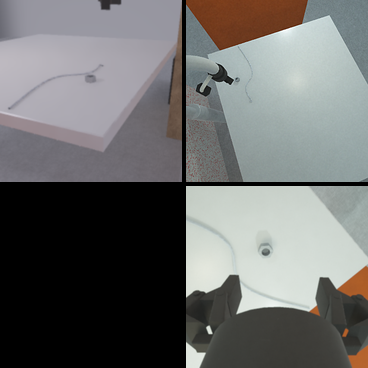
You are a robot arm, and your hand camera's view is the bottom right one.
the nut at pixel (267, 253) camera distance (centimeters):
30
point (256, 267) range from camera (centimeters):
32
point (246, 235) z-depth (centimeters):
28
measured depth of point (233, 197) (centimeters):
24
